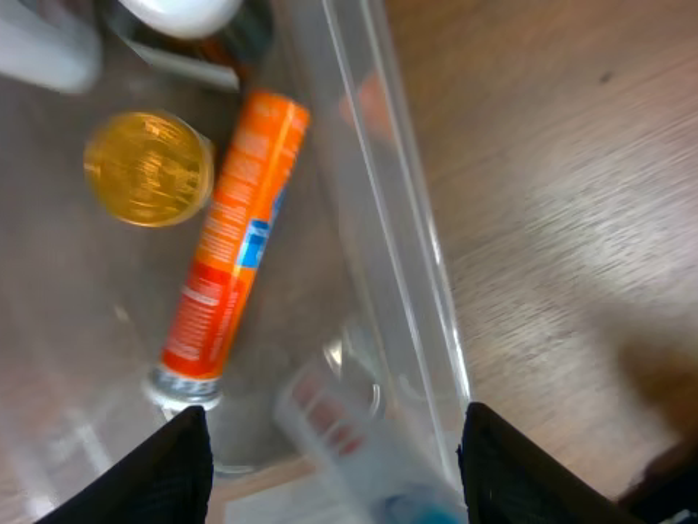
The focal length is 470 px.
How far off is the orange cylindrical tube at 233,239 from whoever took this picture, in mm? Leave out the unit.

194

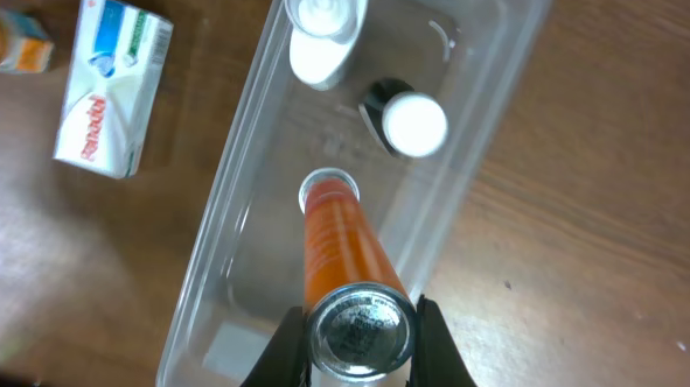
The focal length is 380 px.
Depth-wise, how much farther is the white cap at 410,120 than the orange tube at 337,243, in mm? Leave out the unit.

73

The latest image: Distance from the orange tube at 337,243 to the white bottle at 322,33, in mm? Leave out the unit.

100

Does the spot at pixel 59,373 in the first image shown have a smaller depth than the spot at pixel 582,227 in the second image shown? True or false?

True.

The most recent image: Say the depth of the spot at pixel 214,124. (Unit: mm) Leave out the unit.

300

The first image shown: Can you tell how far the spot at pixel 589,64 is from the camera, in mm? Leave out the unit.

242

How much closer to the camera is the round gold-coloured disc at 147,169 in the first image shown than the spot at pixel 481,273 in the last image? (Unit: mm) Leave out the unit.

176

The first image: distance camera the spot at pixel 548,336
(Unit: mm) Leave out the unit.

273

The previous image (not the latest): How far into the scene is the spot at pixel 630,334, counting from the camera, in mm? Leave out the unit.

284

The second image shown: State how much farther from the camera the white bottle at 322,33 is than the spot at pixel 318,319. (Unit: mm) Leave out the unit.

79

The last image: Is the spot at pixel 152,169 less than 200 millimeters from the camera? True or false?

False.

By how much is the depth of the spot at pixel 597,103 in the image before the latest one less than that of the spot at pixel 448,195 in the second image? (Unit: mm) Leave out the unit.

70

